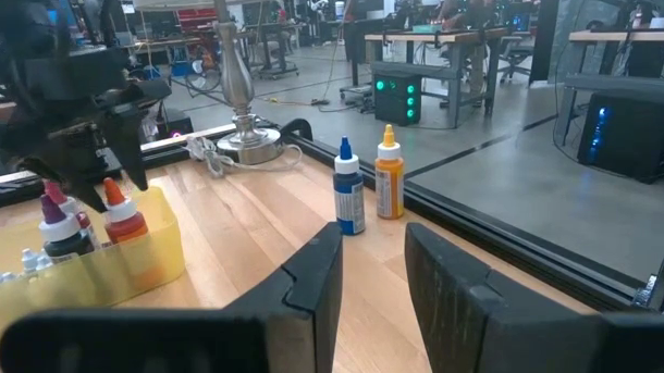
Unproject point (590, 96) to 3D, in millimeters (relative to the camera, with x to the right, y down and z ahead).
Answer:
(2322, -811, 3108)

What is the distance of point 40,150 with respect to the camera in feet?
0.927

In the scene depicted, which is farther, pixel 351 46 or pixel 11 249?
pixel 351 46

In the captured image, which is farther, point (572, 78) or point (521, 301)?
point (572, 78)

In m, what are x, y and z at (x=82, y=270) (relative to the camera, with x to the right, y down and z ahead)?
(-0.225, 0.076, 0.315)

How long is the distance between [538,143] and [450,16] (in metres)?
1.610

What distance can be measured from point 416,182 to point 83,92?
2672mm

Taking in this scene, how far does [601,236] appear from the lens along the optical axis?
1977mm

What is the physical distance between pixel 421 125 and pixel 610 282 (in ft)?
12.706

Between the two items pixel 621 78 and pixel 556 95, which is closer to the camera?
pixel 621 78

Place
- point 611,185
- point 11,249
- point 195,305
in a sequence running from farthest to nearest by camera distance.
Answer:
point 611,185 > point 11,249 > point 195,305

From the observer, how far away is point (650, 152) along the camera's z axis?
253.1 centimetres

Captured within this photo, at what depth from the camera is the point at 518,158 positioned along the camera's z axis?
306.0cm

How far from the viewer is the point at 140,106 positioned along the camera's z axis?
1.151 feet

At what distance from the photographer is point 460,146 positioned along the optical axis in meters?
3.409

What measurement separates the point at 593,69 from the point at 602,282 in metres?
3.865

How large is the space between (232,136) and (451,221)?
0.501 meters

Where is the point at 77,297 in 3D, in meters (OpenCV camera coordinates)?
(-0.236, 0.103, 0.324)

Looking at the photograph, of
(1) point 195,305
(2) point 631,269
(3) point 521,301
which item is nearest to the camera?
(3) point 521,301

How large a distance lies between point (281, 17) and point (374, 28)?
4.920ft

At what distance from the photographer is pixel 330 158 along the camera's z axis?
62.9cm

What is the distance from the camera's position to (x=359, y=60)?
4.886 metres

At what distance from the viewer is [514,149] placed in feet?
10.621
